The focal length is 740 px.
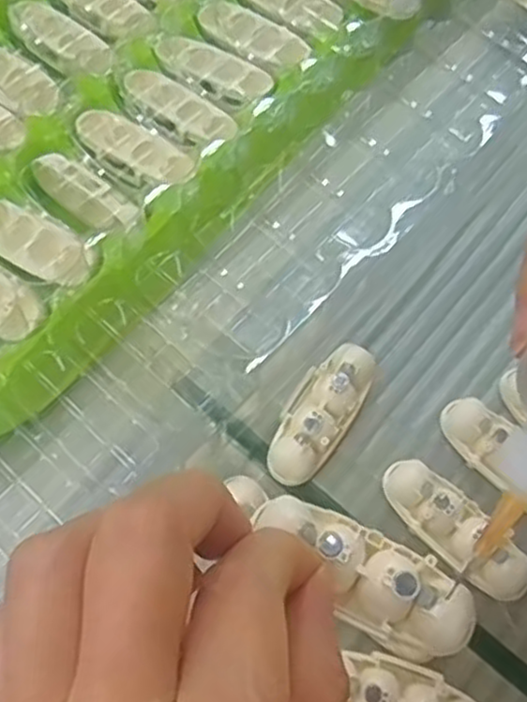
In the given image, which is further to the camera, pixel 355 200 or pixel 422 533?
pixel 355 200

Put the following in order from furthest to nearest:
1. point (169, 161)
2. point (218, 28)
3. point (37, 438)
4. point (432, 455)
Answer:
point (218, 28) → point (169, 161) → point (432, 455) → point (37, 438)

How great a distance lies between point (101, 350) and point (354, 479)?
11.3 cm

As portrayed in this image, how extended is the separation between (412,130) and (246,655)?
10.05 inches

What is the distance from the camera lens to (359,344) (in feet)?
1.04

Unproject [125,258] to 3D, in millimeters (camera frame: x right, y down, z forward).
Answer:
(-57, -38, 301)

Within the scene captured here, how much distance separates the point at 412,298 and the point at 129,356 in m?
0.13

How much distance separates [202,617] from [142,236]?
0.620ft

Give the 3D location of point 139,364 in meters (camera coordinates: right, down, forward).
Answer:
(-0.049, 0.005, 0.292)

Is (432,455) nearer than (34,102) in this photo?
Yes

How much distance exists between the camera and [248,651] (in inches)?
5.51

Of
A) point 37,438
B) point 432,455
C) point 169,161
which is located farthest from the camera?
point 169,161

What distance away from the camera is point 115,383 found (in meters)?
0.29

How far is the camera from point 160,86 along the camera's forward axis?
1.150 feet

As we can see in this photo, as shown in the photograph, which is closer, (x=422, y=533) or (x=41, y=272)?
(x=422, y=533)

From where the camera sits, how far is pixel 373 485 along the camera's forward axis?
29.5 centimetres

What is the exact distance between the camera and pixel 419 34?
0.35 m

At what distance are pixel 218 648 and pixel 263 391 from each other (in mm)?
170

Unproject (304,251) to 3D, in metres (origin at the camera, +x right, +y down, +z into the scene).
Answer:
(0.017, -0.042, 0.306)

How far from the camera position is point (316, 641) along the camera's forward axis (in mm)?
173

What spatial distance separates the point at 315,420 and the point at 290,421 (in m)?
0.01

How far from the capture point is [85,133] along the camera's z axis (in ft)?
1.11

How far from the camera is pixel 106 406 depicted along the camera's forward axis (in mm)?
283
